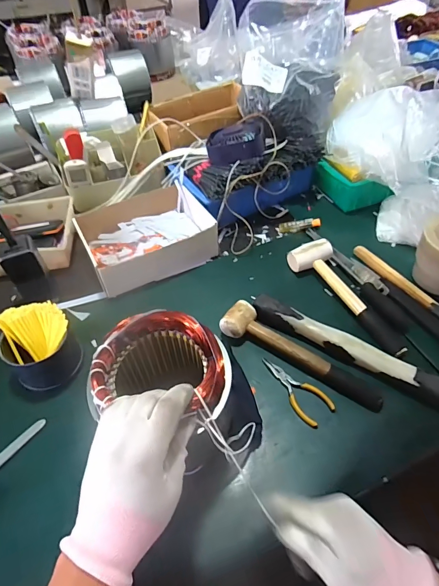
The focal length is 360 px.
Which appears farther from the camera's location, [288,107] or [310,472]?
[288,107]

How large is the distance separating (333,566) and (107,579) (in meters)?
0.185

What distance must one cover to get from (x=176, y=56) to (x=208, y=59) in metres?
0.245

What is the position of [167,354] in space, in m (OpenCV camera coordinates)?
(-0.063, 0.075, 0.437)

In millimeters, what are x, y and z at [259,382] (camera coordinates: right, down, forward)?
(61, 138, 554)

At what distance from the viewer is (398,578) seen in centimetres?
29.4

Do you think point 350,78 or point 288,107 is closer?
point 288,107

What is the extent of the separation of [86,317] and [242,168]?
41.7cm

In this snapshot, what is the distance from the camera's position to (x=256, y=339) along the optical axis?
1.908ft

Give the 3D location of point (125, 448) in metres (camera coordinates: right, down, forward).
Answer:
(-0.076, 0.125, 0.290)

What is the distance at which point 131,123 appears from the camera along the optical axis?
2.694 feet

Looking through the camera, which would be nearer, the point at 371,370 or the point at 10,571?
the point at 10,571

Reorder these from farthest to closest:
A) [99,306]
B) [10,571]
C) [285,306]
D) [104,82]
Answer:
1. [104,82]
2. [99,306]
3. [285,306]
4. [10,571]

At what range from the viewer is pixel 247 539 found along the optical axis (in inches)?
16.29

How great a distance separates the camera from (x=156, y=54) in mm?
1319

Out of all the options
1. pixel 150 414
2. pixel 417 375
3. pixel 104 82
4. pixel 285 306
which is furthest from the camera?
pixel 104 82

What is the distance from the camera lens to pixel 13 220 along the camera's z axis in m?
0.782

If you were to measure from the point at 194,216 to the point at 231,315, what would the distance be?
309 millimetres

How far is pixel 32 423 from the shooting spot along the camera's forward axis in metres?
0.526

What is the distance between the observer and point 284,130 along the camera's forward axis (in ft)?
2.650

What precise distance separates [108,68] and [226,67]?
16.90 inches

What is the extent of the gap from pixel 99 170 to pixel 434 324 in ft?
2.507

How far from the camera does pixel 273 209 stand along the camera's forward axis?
33.58 inches
